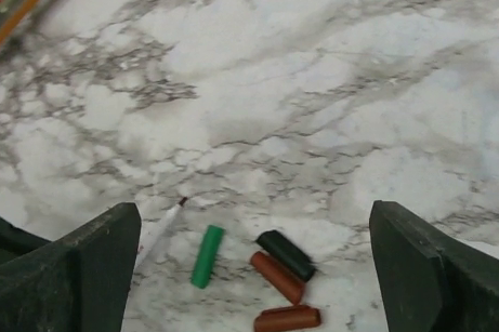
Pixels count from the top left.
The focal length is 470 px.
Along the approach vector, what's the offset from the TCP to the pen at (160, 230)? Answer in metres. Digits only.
0.098
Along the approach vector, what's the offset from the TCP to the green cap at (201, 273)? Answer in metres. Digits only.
0.058
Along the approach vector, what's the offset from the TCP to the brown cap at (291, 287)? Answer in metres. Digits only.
0.037
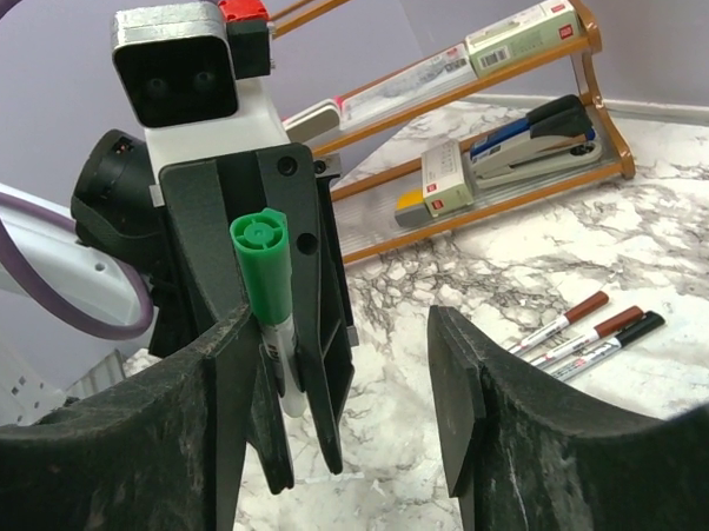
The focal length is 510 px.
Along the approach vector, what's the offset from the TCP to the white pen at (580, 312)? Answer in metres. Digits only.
0.169
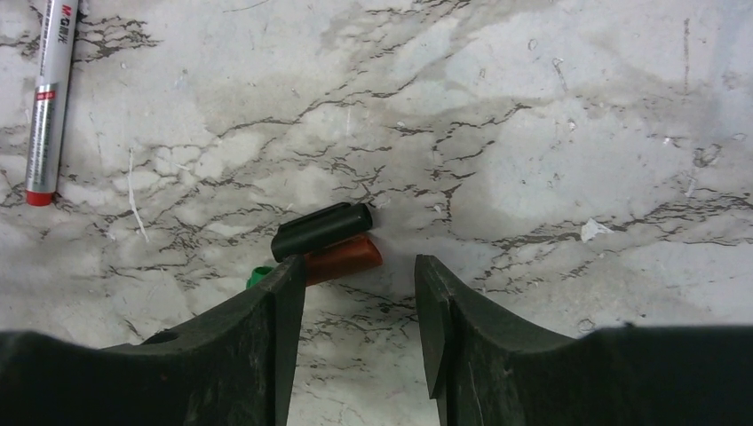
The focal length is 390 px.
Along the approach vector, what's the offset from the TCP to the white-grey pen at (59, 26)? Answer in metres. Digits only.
0.080
